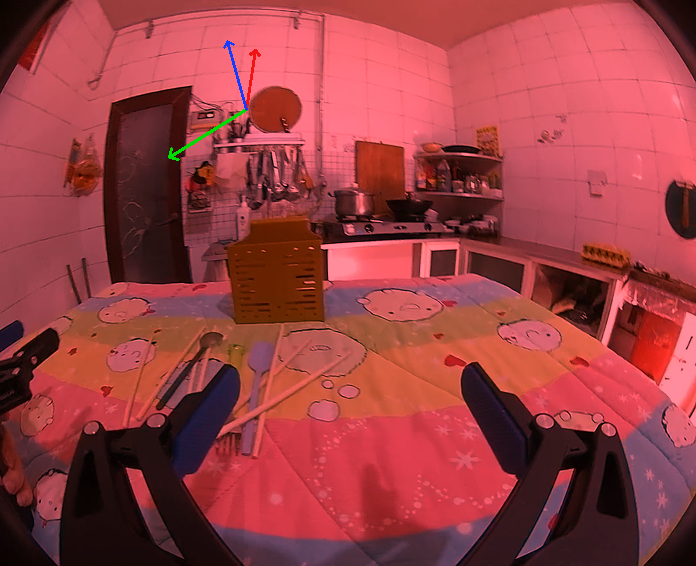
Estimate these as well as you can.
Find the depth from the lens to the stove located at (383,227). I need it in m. roughly 1.48 metres
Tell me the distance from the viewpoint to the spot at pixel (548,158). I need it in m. roughly 1.36 metres
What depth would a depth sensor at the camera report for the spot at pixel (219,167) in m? roughly 1.33 metres
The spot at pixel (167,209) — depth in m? roughly 1.41 metres
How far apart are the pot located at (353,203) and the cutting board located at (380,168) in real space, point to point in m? roughly 0.61 metres
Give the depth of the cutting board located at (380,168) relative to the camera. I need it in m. roughly 1.91 metres
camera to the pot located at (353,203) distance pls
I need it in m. roughly 1.51 metres
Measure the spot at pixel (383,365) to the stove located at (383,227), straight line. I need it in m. roughly 1.27 metres
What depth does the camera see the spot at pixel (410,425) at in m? roughly 0.20 metres
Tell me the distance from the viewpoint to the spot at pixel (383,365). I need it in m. roughly 0.30 metres
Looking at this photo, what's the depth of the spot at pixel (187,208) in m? roughly 1.46 metres
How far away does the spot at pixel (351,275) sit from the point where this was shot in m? roughly 1.47 metres
